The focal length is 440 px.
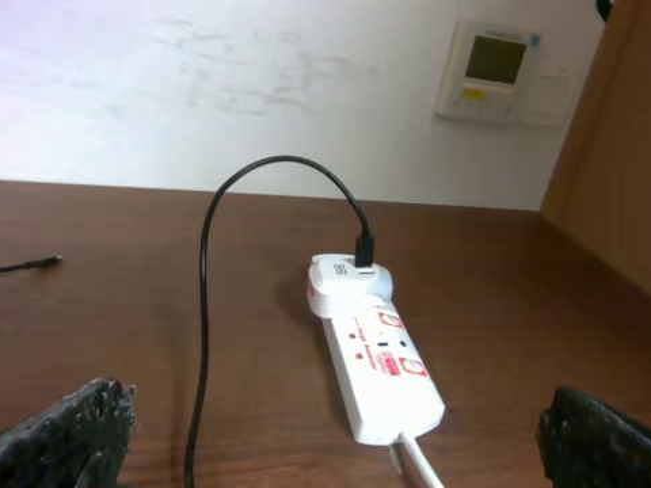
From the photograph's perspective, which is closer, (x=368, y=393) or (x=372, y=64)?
(x=368, y=393)

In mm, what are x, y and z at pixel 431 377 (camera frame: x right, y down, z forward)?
(88, 110, 358)

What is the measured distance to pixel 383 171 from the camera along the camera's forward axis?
65.4 centimetres

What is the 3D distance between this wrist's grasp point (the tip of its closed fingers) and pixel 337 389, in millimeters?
249

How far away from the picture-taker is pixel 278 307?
0.411 m

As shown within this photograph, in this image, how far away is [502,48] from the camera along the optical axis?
0.597m

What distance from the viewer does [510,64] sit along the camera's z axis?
61.1cm

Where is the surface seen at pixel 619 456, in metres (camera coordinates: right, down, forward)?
(0.048, 0.035, 0.069)

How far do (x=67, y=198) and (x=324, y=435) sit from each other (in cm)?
43.2

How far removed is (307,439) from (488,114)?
1.772ft

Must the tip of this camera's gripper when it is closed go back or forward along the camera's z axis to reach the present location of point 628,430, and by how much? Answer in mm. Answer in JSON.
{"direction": "back", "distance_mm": 25}

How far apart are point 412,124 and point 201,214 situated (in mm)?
321

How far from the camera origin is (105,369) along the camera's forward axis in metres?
0.319

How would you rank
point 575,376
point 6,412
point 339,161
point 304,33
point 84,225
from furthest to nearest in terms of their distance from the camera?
point 339,161, point 304,33, point 84,225, point 575,376, point 6,412

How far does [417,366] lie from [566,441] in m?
0.253

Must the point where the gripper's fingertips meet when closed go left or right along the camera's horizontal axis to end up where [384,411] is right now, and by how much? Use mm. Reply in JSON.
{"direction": "right", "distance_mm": 36}

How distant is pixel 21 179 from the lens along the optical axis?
21.81 inches

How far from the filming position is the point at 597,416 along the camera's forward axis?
0.076m

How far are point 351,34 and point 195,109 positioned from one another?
21.8 cm

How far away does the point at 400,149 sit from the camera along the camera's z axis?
644mm

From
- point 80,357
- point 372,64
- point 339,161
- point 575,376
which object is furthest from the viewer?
point 339,161

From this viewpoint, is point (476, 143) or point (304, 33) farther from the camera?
point (476, 143)

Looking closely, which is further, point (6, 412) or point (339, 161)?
point (339, 161)

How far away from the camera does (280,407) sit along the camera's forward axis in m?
0.311

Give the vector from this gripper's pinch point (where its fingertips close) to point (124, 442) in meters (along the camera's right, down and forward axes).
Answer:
(-0.046, 0.008, 0.001)

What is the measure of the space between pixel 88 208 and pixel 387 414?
42.4cm

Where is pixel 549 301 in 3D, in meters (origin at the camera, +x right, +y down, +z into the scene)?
(0.258, 0.066, 0.495)
